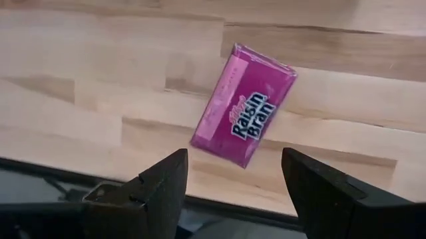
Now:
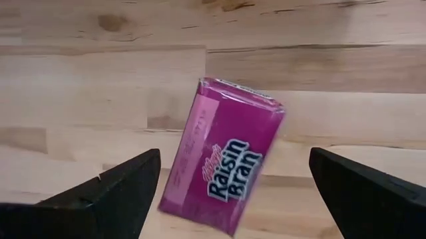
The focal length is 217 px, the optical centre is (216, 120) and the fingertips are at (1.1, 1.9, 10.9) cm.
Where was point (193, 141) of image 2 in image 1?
[224, 91]
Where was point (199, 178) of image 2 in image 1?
[226, 120]
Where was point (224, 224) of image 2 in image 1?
[240, 156]
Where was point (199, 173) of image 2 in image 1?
[226, 116]
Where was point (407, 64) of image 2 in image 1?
[401, 53]
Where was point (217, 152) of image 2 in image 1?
[243, 101]
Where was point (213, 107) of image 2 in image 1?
[243, 66]
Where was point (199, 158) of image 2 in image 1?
[228, 105]
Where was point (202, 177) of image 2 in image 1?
[229, 119]
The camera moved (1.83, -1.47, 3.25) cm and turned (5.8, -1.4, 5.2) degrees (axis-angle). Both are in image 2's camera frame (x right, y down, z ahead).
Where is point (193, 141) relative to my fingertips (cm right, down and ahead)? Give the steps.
In image 1: (224, 91)
Lens distortion: small
Without the rotation = (224, 91) rotated by (-5.8, 1.4, -5.2) degrees = (228, 112)
Parallax in x = 228 - 193 = 35 px
Pixels from centre = 228 - 216 = 12 px
Depth = (focal length * move right - pixels from centre * move ahead) / parallax = (217 * 1.83 - 12 * 3.25) / 35 = (397.11 - 39) / 35 = 358.11 / 35 = 10.2 cm
Right of the camera = (x - centre x) * depth / focal length = (193 - 216) * 10.2 / 217 = -1.1 cm
Down from the camera = (y - centre y) * depth / focal length = (141 - 120) * 10.2 / 217 = 1.0 cm
Offset = (right, down, depth) - fingertips = (-1.1, 1.0, 10.2) - (1.1, 1.9, 10.9) = (-2.2, -0.9, -0.7) cm
Would closing now pinch that exact spot? maybe
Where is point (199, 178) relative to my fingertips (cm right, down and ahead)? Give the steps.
In image 1: (226, 120)
Lens distortion: small
Without the rotation = (226, 120) rotated by (-5.8, 1.4, -5.2) degrees = (232, 141)
Parallax in y = 141 - 178 = -37 px
Pixels from centre = 141 - 120 = 21 px
Depth = (focal length * move down - pixels from centre * move ahead) / parallax = (217 * (-1.47) - 21 * 3.25) / (-37) = (-318.99 - 68.25) / (-37) = -387.24 / (-37) = 10.5 cm
Right of the camera = (x - centre x) * depth / focal length = (199 - 216) * 10.5 / 217 = -0.8 cm
Down from the camera = (y - centre y) * depth / focal length = (178 - 120) * 10.5 / 217 = 2.8 cm
Offset = (right, down, depth) - fingertips = (-0.8, 2.8, 10.5) - (1.1, 1.9, 10.9) = (-1.9, 0.9, -0.4) cm
Would closing now pinch that exact spot? yes
